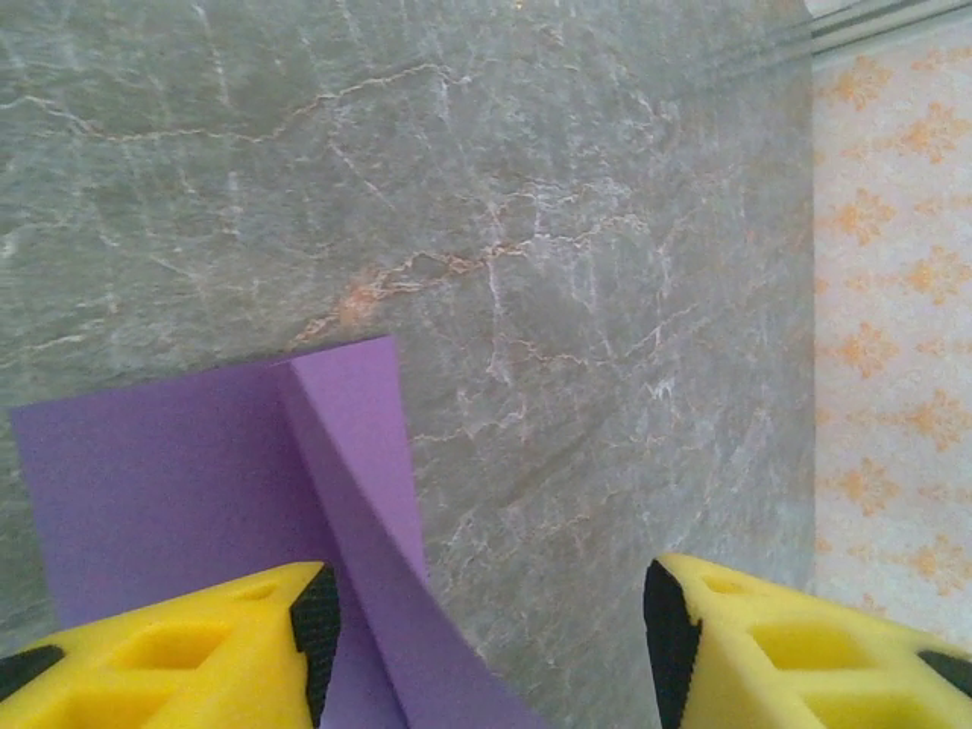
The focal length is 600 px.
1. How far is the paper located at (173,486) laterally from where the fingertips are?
69 mm to the left
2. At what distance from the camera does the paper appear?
approximately 131 mm
